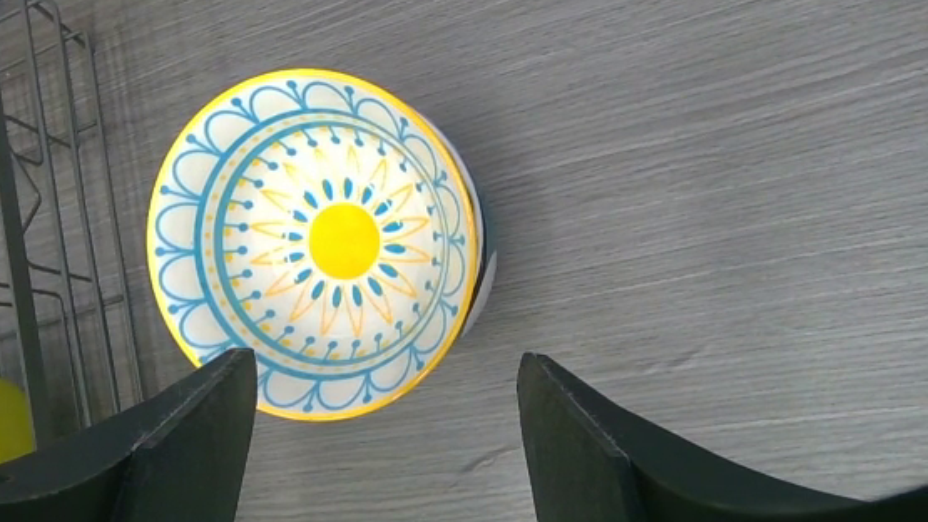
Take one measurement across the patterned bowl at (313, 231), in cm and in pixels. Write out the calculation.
Actual size ≈ 12.2 cm
Opposite edges: (174, 146), (454, 340)
Size in the image = √((454 − 174)² + (340 − 146)²) = 341 px
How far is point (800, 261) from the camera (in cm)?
27.9
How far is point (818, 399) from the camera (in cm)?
27.4
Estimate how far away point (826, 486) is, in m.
0.27
